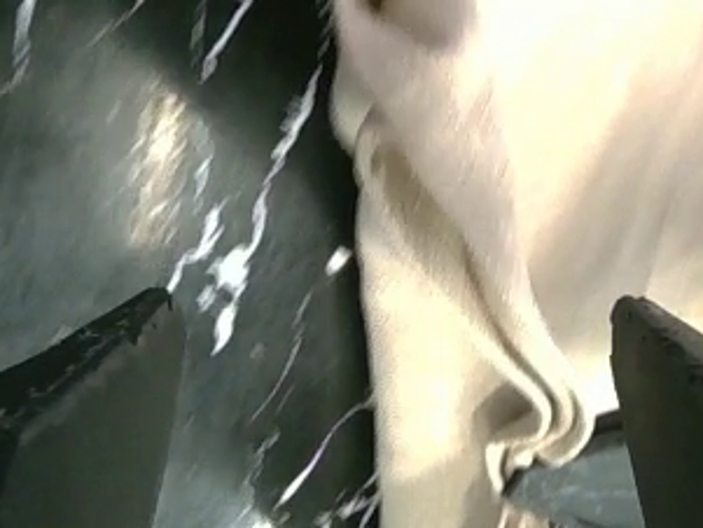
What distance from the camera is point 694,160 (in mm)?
299

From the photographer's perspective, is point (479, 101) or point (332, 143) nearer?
point (479, 101)

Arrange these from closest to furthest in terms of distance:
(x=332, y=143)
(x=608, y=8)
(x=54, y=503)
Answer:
(x=54, y=503) < (x=332, y=143) < (x=608, y=8)

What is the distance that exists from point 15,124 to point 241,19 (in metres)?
0.046

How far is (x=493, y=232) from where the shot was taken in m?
0.186

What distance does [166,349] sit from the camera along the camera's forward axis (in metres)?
0.138

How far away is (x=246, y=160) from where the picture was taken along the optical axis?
0.194m

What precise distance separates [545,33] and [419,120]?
0.065 metres

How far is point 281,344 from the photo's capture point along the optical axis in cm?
23.1

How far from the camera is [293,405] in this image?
247 millimetres

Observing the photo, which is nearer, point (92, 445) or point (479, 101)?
point (92, 445)

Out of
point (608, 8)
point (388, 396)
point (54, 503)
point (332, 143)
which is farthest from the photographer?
point (388, 396)

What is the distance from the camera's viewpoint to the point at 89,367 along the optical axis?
0.354 ft

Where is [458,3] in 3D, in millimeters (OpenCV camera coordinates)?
(21, -52, 177)

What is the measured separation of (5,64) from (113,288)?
0.054 m

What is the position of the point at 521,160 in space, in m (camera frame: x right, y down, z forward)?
(0.046, -0.028, 0.243)

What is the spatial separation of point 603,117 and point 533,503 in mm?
109

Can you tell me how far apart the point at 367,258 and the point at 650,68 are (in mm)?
106

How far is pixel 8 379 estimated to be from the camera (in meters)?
0.104

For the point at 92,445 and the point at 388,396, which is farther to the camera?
the point at 388,396

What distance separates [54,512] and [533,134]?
174 millimetres

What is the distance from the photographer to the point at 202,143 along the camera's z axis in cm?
18.5

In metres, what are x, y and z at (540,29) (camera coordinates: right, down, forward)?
(0.047, -0.058, 0.218)
